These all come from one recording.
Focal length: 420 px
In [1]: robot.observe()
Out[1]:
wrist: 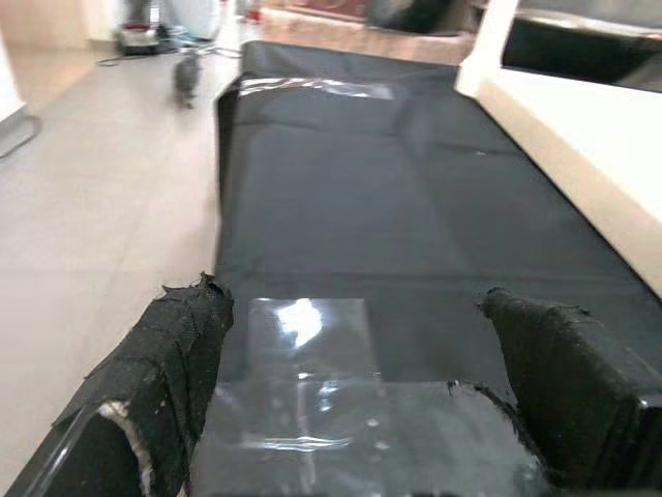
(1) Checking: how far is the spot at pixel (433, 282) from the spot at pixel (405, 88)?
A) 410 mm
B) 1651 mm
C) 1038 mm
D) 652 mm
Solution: A
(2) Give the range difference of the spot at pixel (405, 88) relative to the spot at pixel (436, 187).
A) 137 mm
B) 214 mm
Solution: B
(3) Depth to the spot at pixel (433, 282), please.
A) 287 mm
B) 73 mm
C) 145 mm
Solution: A
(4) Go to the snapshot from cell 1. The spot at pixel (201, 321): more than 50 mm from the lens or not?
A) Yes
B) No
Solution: A
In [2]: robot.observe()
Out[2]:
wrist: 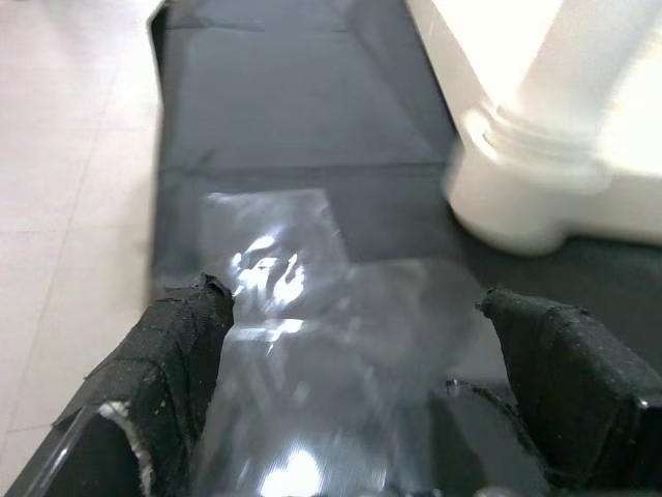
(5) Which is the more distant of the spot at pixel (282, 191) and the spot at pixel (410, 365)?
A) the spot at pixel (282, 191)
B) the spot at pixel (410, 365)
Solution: A
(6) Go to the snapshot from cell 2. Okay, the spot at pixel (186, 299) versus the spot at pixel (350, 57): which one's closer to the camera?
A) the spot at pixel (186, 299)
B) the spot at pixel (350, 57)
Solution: A
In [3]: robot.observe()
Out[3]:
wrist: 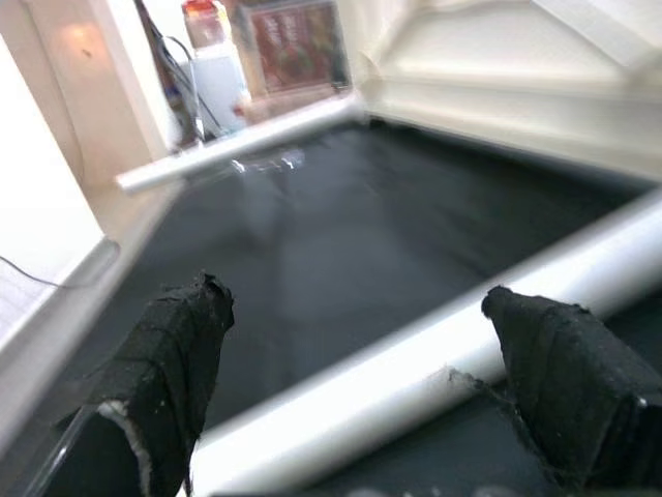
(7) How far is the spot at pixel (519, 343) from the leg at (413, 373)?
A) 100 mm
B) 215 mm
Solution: A
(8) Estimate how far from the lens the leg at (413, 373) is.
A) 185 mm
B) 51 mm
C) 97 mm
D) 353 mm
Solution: A
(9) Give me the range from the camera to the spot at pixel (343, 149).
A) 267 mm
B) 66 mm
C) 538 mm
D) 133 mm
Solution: C
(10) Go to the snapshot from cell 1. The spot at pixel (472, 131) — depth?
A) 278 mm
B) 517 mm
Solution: B
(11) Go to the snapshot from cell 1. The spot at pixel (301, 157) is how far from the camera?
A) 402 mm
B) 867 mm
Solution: A
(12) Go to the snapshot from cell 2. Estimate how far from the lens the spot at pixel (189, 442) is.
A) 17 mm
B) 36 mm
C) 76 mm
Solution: C
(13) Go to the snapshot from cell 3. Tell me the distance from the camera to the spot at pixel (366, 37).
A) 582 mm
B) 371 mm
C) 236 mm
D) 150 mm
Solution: A
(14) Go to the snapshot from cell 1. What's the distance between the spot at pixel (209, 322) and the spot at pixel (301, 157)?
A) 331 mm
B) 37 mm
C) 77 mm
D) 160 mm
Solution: A
